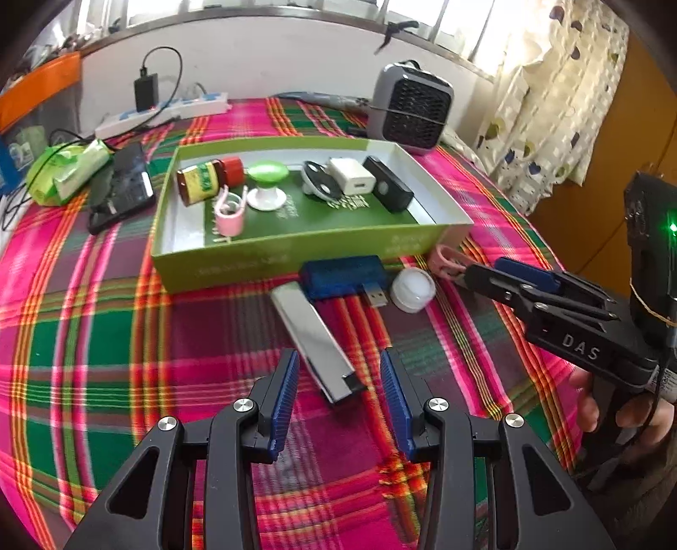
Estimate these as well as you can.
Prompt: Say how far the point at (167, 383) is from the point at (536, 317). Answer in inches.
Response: Estimated: 7in.

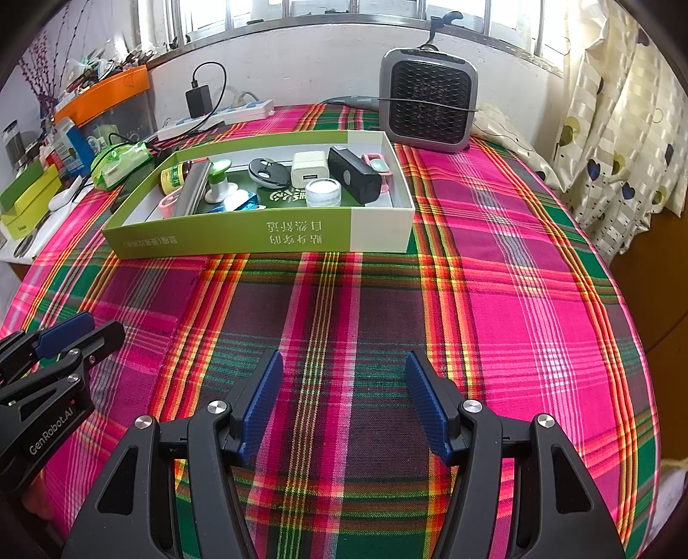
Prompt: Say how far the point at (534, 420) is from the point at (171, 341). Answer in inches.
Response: Estimated: 7in.

